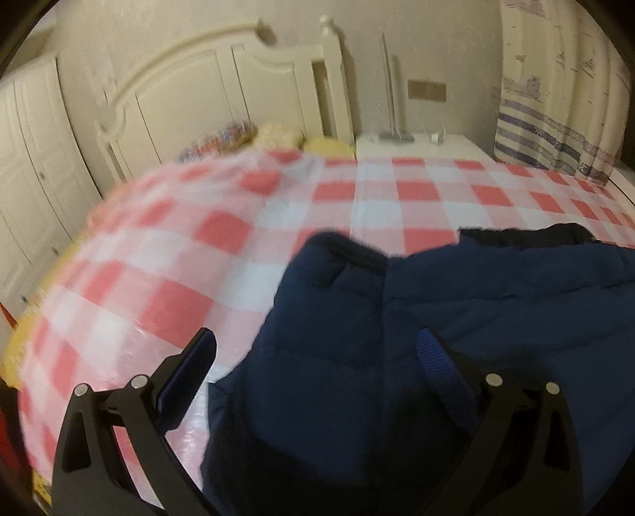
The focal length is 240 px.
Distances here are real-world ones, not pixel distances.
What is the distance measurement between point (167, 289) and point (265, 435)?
163 millimetres

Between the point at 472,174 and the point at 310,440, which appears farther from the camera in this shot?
the point at 472,174

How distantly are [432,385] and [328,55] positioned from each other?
104.8 cm

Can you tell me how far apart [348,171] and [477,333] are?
1.056ft

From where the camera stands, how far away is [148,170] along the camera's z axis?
115.1 centimetres

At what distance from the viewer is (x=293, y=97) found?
2.815 feet

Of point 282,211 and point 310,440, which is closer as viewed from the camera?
point 310,440

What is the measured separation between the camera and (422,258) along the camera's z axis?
16.0 cm

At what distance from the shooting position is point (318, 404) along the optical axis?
91 mm

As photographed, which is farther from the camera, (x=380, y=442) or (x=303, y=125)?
(x=303, y=125)

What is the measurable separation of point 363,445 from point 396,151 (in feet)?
2.885

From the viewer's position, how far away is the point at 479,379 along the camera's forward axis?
63mm

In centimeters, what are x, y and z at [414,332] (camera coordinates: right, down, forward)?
(5.3, 3.8, 12.0)

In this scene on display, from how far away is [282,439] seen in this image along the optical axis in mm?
80

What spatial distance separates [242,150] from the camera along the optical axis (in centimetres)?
76.4

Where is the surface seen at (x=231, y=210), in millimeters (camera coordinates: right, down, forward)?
(-105, -62, 285)

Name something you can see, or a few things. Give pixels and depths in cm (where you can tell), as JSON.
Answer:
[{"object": "striped curtain", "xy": [556, 131]}, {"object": "red-and-white checked bed cover", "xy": [178, 258], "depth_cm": 21.6}, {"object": "white headboard", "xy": [222, 79], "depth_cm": 80.2}, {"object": "white nightstand", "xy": [421, 147], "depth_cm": 78.3}, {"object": "navy padded jacket", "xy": [417, 318], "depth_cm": 12.7}]

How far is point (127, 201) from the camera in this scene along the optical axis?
13.68 inches
